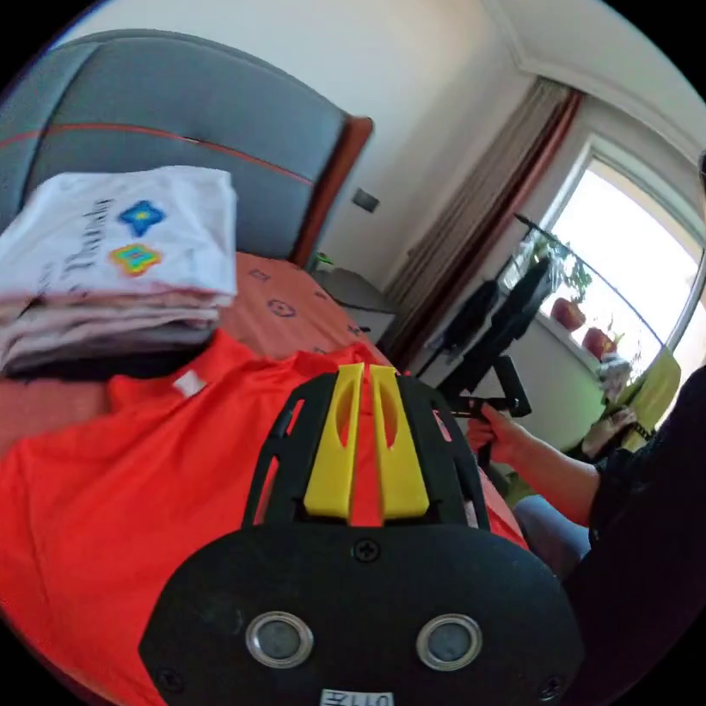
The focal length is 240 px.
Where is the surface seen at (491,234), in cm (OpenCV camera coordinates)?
(65.9, -57.7, 97.5)

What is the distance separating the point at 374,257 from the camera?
1214 millimetres

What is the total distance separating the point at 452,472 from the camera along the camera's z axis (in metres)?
0.067

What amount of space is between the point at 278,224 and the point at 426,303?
845 mm

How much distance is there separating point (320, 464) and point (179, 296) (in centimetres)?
25.1

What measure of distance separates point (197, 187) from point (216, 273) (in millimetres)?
137

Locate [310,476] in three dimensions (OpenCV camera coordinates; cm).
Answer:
(-1.4, 3.8, 6.9)

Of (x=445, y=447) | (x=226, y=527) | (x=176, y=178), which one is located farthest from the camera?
(x=176, y=178)

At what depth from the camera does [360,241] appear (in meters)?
1.112

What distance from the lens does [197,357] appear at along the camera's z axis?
0.893 ft

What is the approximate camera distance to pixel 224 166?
1.453 feet

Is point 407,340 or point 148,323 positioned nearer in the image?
point 148,323

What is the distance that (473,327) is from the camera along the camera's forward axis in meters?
0.886

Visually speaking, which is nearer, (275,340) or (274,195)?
(275,340)

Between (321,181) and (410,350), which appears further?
(410,350)

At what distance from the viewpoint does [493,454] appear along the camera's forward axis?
1.039 feet

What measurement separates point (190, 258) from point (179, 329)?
0.270 ft

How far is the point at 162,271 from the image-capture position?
0.619ft

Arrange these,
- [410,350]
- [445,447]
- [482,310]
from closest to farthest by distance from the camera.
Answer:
1. [445,447]
2. [482,310]
3. [410,350]

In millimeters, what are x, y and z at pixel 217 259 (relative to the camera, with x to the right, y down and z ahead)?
(-166, -116, 259)

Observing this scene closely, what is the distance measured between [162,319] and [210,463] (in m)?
0.161

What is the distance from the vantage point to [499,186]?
888 millimetres

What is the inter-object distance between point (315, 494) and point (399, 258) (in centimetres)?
137.8
